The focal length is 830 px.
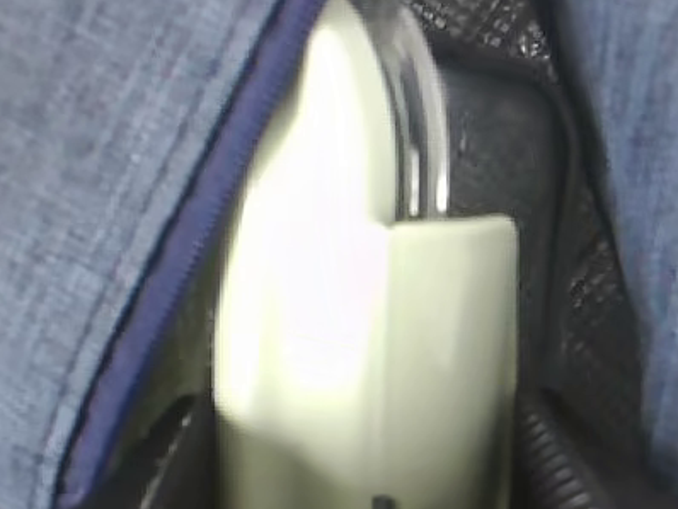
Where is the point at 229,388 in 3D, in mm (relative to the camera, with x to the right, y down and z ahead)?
(-13, 17, 103)

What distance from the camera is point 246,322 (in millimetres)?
100

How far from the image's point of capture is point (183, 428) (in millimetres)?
102

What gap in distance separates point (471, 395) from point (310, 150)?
0.03 metres

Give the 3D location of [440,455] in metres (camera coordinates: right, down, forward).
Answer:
(0.011, 0.023, 0.094)

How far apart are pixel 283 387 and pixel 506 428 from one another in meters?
0.03

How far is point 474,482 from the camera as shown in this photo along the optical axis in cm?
9.8

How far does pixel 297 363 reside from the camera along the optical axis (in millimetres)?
96

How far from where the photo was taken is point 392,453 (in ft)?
0.30

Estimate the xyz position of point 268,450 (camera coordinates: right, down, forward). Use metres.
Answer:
(-0.008, 0.023, 0.099)

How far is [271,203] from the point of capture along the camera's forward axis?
9.6 cm

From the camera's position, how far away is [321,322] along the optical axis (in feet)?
0.30

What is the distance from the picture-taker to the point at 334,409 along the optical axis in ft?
0.30

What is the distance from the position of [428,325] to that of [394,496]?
0.77 inches

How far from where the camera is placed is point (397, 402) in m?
0.09

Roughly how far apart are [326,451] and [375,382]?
0.01 m

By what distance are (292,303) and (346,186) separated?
0.02m
